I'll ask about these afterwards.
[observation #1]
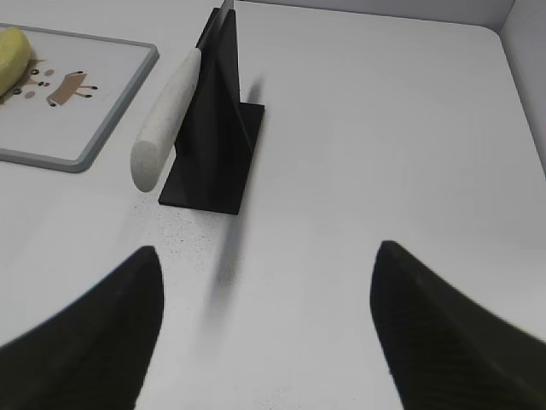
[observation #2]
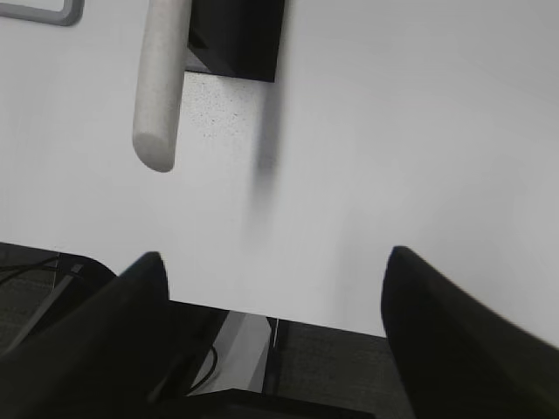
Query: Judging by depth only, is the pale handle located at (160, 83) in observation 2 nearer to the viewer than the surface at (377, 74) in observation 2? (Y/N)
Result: Y
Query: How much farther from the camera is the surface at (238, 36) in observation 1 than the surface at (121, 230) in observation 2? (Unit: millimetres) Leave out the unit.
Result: 230
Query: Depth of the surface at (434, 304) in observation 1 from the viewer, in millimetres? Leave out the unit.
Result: 85
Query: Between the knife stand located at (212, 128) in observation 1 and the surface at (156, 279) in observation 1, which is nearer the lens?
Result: surface at (156, 279) in observation 1
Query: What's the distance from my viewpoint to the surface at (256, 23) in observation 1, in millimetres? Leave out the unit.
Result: 605
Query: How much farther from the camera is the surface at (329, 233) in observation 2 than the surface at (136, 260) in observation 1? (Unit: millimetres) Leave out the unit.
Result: 237
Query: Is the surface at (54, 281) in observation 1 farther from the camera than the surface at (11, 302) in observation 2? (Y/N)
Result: N
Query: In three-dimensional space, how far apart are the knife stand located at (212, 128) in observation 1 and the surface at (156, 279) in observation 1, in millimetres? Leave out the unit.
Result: 273
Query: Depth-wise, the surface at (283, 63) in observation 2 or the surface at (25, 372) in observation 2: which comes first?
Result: surface at (25, 372) in observation 2
